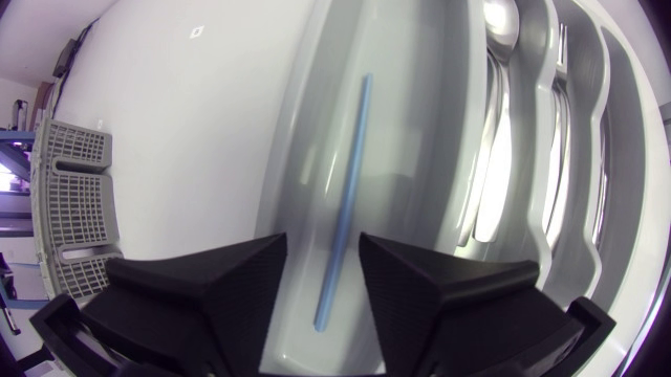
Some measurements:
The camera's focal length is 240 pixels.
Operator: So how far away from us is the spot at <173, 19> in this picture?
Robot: about 21.7 cm
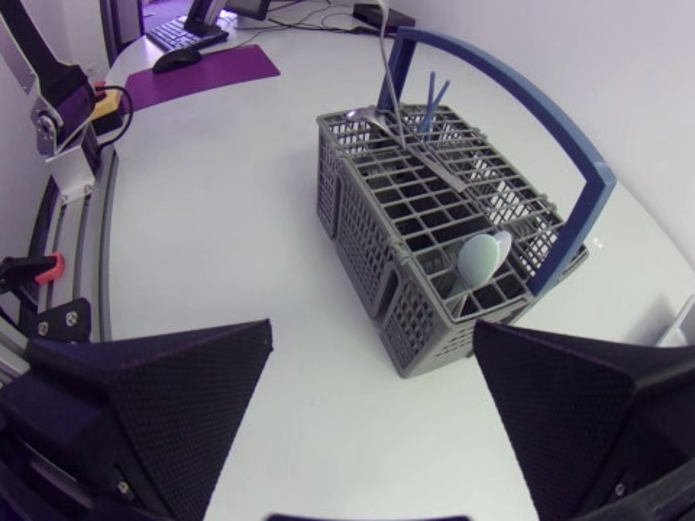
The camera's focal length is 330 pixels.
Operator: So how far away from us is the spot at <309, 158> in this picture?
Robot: about 42.6 cm
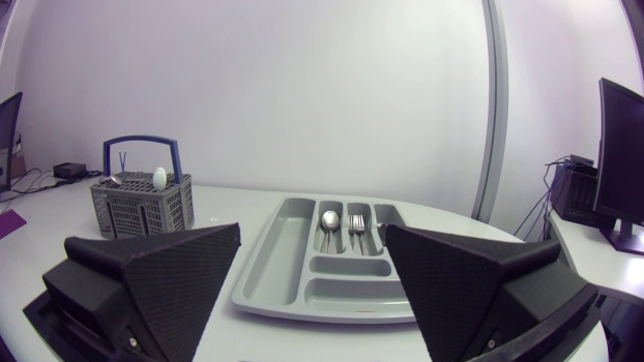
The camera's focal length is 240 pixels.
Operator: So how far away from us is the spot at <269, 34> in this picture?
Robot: about 67.8 cm
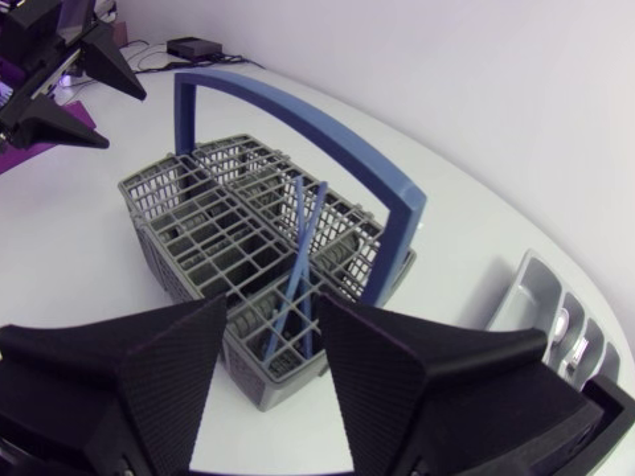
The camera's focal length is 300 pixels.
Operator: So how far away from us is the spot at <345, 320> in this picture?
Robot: about 9.9 cm
